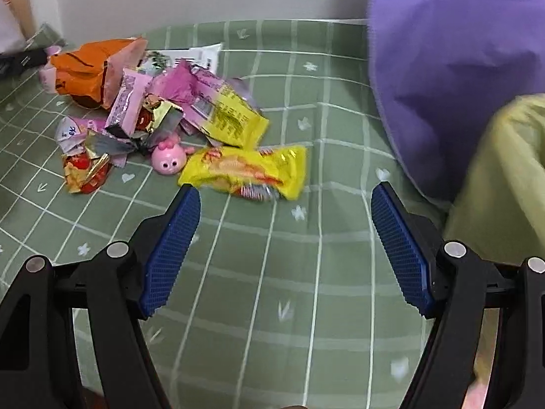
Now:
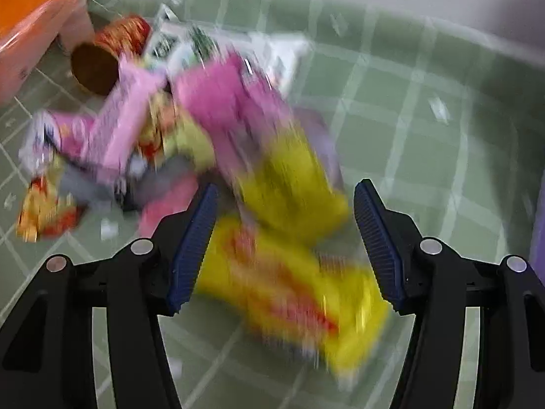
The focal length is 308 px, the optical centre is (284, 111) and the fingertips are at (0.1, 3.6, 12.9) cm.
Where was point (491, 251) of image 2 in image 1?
[358, 125]
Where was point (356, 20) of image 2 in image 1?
[250, 28]
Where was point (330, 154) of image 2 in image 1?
[250, 100]
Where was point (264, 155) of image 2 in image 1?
[216, 108]
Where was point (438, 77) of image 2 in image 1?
[306, 49]
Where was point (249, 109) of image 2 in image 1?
[200, 88]
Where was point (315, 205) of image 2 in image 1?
[251, 124]
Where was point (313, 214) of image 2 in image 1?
[251, 129]
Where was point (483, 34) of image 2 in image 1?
[327, 20]
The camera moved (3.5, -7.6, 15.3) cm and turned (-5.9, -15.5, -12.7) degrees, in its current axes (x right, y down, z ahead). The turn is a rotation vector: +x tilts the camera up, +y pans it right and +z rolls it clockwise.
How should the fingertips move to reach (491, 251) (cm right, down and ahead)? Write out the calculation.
Match in image 1: (358, 125)
Lens distortion: too large to triangulate
Depth ≈ 14.2 cm
Right of the camera ≈ 12.7 cm
Down from the camera ≈ 8.6 cm
Offset = (right, down, depth) − fingertips = (12.7, 8.6, 14.2) − (0.1, 3.6, 12.9) = (12.6, 5.0, 1.3) cm
Would the fingertips close on that exact spot? no
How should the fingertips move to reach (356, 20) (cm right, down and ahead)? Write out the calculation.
Match in image 1: (250, 28)
Lens distortion: small
With the camera's turn undone = (250, 28) rotated by (5.9, 15.5, 12.7) degrees = (357, -5)
Parallax in y = -5 − 20 = -25 px
Pixels from centre = -5 − 111 = -116 px
Depth = (focal length × move down − pixels from centre × move ahead) / parallax = (308 × (-7.6) − (-116) × 15.3) / (-25) = (-2340.8 − (-1774.8)) / (-25) = -566 / (-25) = 22.6 cm
Right of the camera ≈ 5.6 cm
Down from the camera ≈ -7.0 cm
Offset = (right, down, depth) − fingertips = (5.6, -7.0, 22.6) − (0.1, 3.6, 12.9) = (5.5, -10.6, 9.7) cm
Would the fingertips close on that exact spot? no
